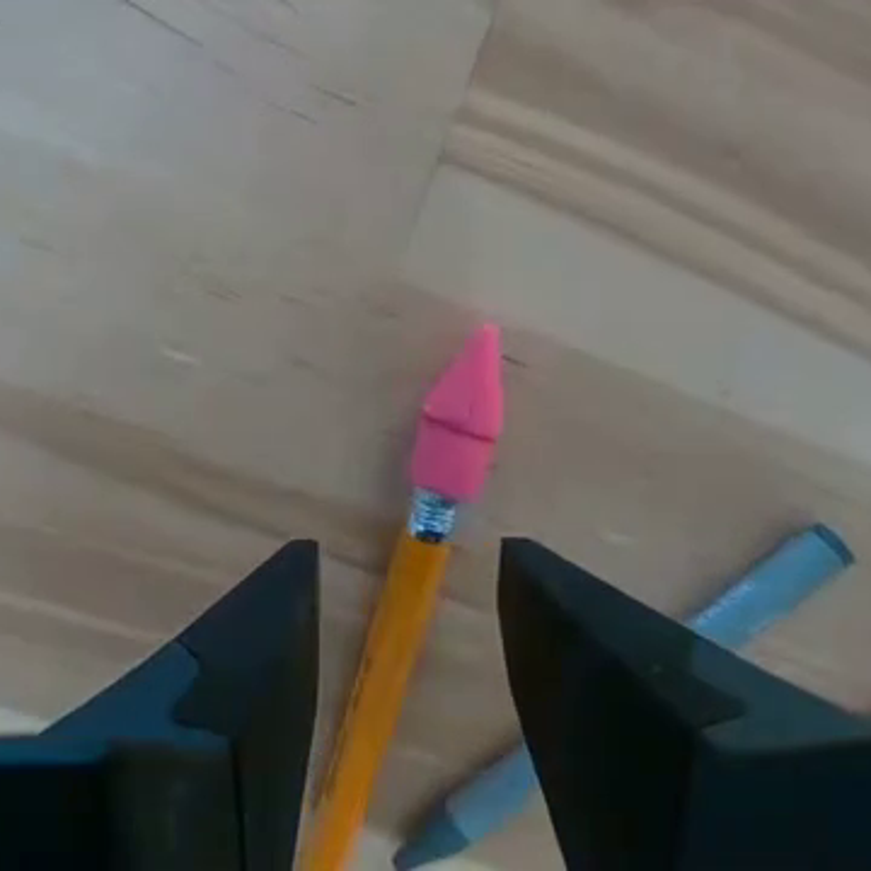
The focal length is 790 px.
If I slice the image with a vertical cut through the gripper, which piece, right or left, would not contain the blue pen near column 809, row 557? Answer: left
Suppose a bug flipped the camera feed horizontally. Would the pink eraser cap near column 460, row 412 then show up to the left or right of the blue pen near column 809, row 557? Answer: right
